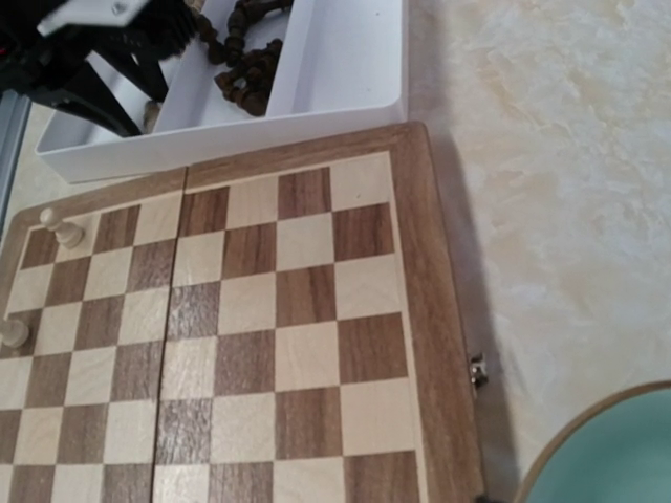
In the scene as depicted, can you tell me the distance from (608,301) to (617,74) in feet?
0.53

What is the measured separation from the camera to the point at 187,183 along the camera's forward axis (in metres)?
0.31

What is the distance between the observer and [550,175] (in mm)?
283

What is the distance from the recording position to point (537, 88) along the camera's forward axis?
0.32 m

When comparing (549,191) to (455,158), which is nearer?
(549,191)

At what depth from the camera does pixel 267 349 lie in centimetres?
24.4

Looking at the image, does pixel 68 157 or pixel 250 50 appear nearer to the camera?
pixel 68 157

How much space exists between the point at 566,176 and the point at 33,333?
31.6 cm

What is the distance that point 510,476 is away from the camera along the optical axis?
0.21 meters

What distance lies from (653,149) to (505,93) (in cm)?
9.6

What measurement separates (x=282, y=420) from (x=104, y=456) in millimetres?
92

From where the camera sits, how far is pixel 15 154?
42.7cm

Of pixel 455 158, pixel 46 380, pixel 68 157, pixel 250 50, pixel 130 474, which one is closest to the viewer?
pixel 130 474

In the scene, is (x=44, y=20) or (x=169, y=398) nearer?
(x=169, y=398)

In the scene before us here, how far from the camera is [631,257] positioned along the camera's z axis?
0.811 ft

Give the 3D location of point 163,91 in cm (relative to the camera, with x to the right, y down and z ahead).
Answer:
(-12.4, -11.8, 37.7)

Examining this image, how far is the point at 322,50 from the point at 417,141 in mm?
142

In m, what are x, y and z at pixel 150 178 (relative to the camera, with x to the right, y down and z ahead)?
(-0.113, -0.046, 0.324)

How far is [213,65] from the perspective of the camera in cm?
40.7

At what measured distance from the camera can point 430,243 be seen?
252 mm

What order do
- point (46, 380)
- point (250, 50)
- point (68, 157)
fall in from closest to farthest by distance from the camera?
point (46, 380) → point (68, 157) → point (250, 50)

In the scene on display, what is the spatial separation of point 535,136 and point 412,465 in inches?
7.88

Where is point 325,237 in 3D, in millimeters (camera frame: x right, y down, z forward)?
(-3, -7, 268)
